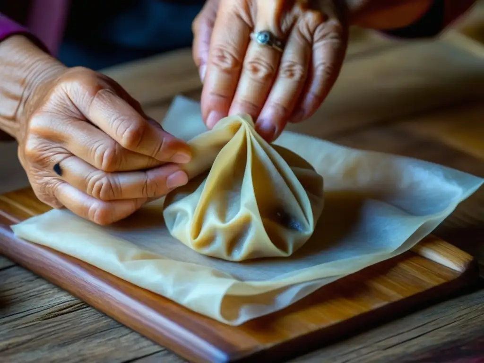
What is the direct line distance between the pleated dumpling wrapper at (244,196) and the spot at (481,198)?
around 14.9 cm
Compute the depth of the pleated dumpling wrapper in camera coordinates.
around 51.5 cm
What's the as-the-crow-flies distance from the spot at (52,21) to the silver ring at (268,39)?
around 18.9 cm
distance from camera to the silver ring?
around 57.3 cm
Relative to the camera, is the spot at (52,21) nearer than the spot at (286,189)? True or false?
false
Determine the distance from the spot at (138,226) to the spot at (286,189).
around 8.0 cm
